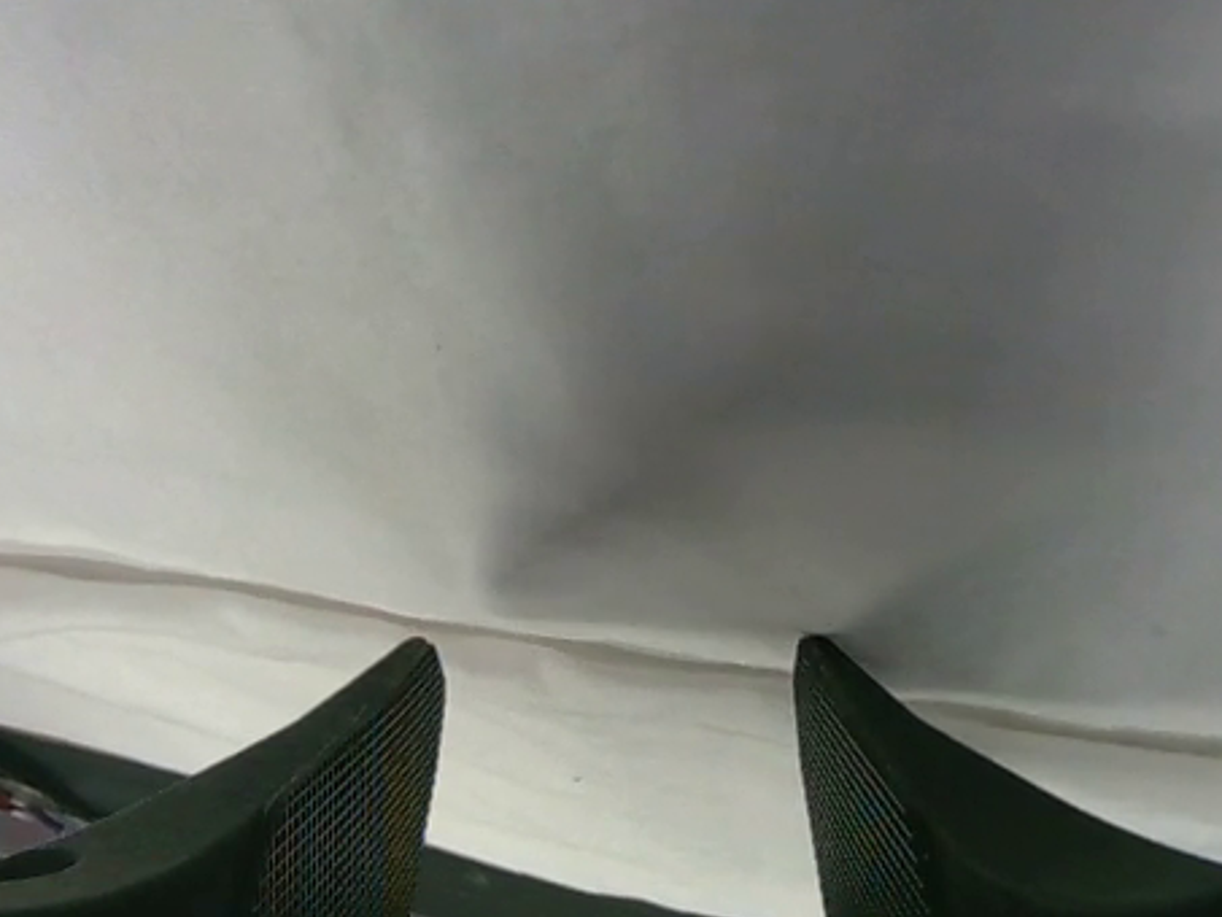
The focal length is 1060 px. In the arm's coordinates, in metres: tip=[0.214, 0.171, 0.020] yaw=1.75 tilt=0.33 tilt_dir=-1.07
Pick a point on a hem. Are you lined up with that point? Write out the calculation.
Hem: at (594, 637)
Where the gripper would land: (628, 616)
Error right in the image ≈ -0.005 m
Error up in the image ≈ -0.010 m
Image right, in the arm's axes = (cos(yaw), sin(yaw)) = (cos(1.75), sin(1.75)) = (-0.178, 0.984)
Image up, in the arm's axes = (-sin(yaw), cos(yaw)) = (-0.984, -0.178)
Move = error right · image right + error up · image up = -0.005 · (-0.178, 0.984) + (-0.010) · (-0.984, -0.178) = (0.011, -0.003) m
New position = tip + move = (0.214, 0.171) + (0.011, -0.003) = (0.225, 0.168) m
Length of the move = √(0.011² + (-0.003)²) = 0.011 m
Lined up (within 0.02 m)? 0.011 < 0.02, so yes
